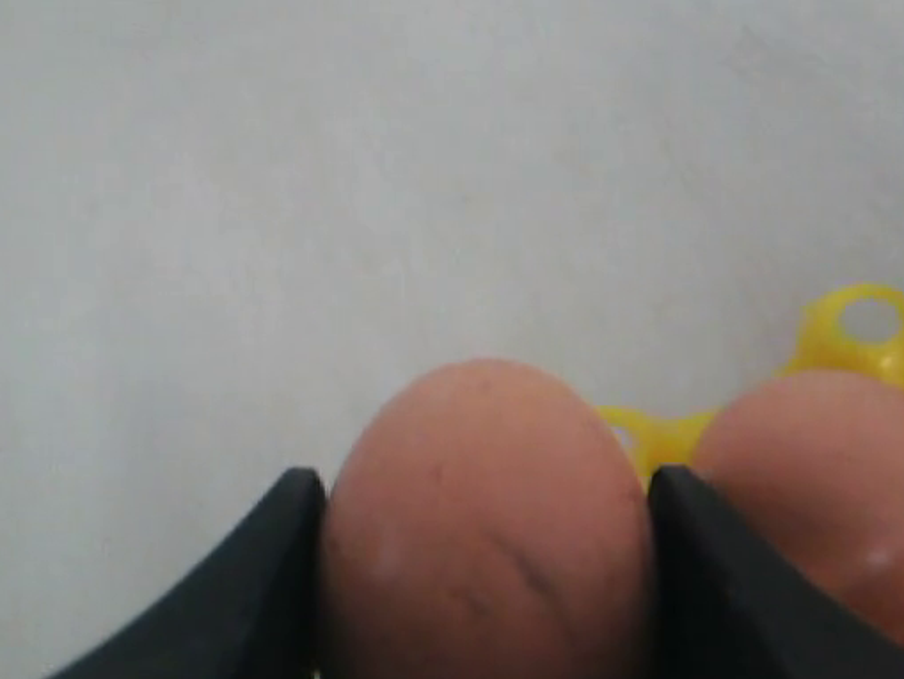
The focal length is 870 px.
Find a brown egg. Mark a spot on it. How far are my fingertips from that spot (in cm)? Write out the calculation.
Where the fingertips would meet: pixel (487, 530), depth ≈ 12.0 cm
Brown egg: pixel (487, 575), depth ≈ 8.5 cm
Forward = object depth - fingertip depth = 8.5 - 12.0 = -3.5 cm
Right of the fingertips ≈ 0.0 cm
Down from the fingertips ≈ -0.5 cm
Distance = sqrt(forward^2 + right^2 + down^2) = sqrt((-3.5)^2 + 0.0^2 + (-0.5)^2) = 3.5 cm
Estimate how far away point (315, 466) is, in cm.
20.9
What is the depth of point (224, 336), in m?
0.239
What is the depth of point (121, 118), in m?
0.305
